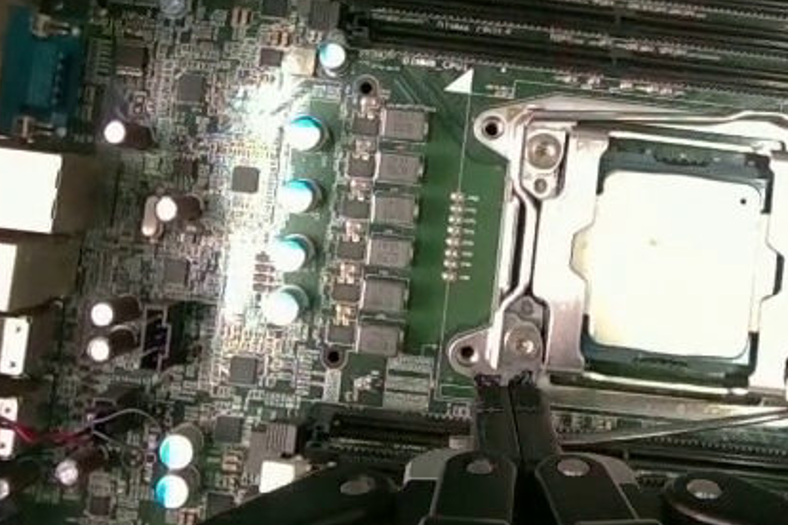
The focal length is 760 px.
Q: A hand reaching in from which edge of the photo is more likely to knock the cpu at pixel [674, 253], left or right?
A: right
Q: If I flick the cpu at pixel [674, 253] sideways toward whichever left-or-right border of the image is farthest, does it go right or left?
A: left
